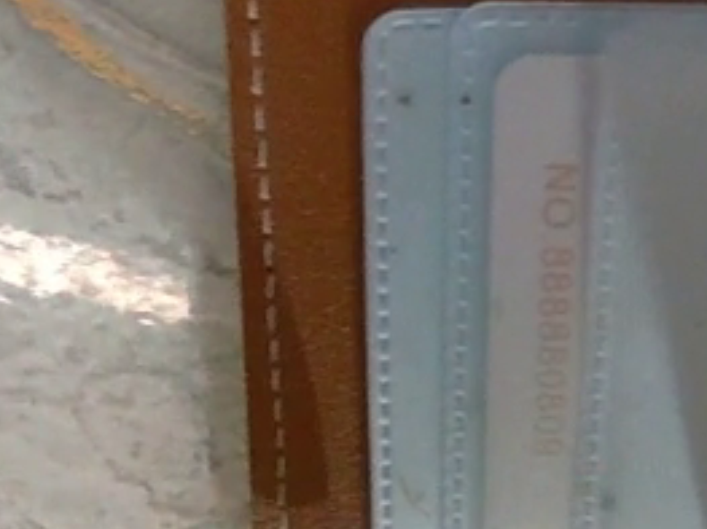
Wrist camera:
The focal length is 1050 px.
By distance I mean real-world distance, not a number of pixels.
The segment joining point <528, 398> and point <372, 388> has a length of 13 millimeters.
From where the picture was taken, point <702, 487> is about 91 millimeters away.
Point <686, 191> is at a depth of 82 millimeters.
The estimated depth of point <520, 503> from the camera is 94 millimeters.
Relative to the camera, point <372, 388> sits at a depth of 92 millimeters.
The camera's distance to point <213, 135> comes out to 94 millimeters.
